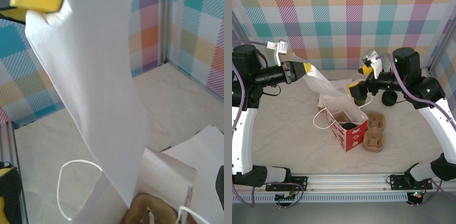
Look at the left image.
the sheet at 97,92 offset from fingertips ... Left 1.7 cm, then up 0.1 cm, then forward 9.8 cm.
the brown carrier at 158,211 offset from fingertips ... Right 9.8 cm, then down 35.9 cm, then forward 23.6 cm.
